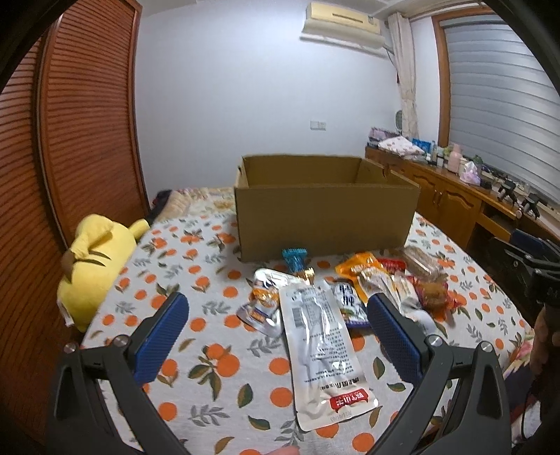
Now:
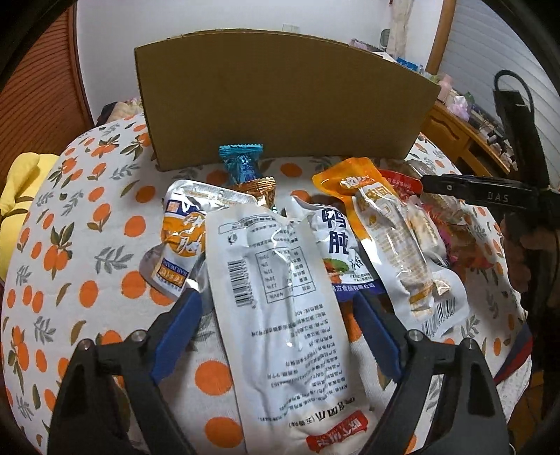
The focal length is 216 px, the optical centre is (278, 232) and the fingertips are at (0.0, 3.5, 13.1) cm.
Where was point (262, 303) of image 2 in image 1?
[308, 325]
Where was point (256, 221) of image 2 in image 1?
[305, 290]
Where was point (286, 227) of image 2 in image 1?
[321, 293]
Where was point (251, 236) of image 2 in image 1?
[303, 296]
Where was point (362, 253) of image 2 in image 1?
[363, 306]
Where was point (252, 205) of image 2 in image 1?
[303, 283]
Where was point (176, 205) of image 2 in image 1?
[261, 283]
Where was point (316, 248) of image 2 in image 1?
[336, 303]
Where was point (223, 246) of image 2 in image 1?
[289, 301]
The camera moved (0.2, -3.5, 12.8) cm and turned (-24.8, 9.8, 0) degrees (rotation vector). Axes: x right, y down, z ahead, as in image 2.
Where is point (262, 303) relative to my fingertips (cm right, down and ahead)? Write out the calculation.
Match in image 1: (308, 325)
Lens distortion: too large to triangulate
Depth ≈ 10.4 cm
Right of the camera ≈ -0.8 cm
Down from the camera ≈ 3.6 cm
Offset = (right, down, depth) - fingertips = (-0.8, 3.6, 10.4) - (0.0, 3.5, 13.1) = (-0.8, 0.1, -2.7) cm
Is that point where the fingertips would close? maybe
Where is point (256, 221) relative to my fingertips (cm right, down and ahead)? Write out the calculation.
Match in image 1: (305, 290)
Lens distortion: too large to triangulate
Depth ≈ 12.4 cm
Right of the camera = (x - centre x) * depth / focal length = (256 - 278) * 12.4 / 216 = -1.3 cm
Down from the camera = (y - centre y) * depth / focal length = (221 - 232) * 12.4 / 216 = -0.6 cm
Offset = (right, down, depth) - fingertips = (-1.3, -0.6, 12.4) - (0.0, 3.5, 13.1) = (-1.3, -4.1, -0.7) cm
Is that point where the fingertips would close? no
